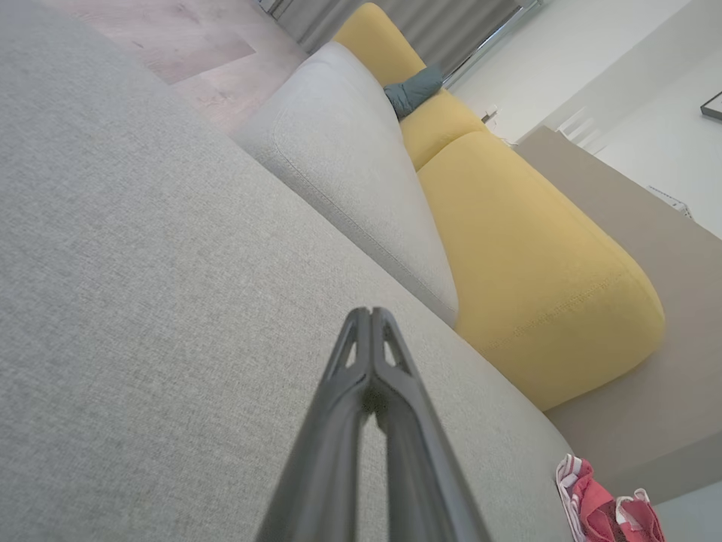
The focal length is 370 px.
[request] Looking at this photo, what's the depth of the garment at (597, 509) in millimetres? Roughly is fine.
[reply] 420 millimeters
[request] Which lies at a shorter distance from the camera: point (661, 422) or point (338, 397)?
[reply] point (338, 397)
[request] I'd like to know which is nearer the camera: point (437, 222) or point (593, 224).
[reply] point (593, 224)
